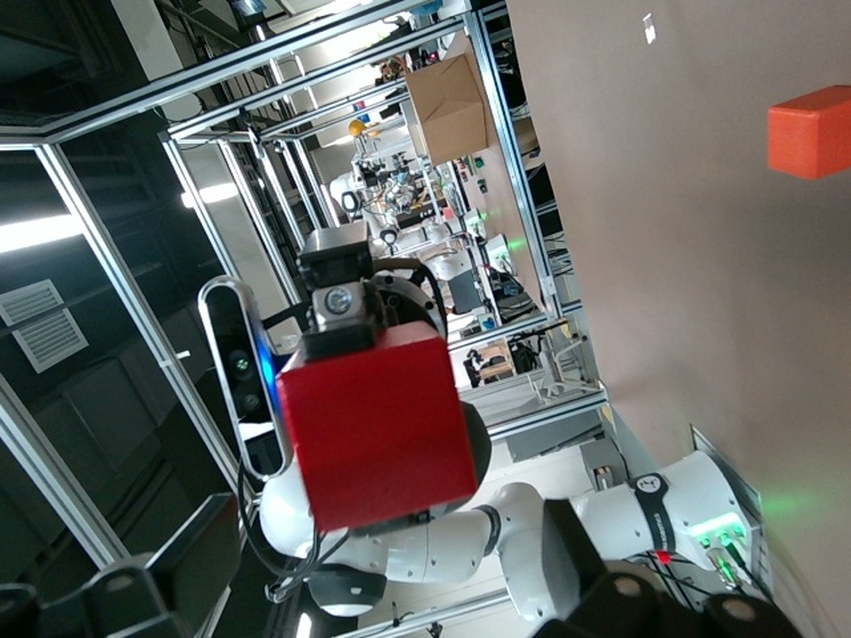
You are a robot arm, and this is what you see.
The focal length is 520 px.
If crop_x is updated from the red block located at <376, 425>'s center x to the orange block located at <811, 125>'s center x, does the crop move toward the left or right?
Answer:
right
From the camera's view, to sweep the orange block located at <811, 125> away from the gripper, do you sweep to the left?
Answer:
no
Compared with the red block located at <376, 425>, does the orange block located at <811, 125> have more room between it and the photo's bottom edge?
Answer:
yes
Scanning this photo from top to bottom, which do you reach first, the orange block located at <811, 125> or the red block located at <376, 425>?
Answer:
the orange block
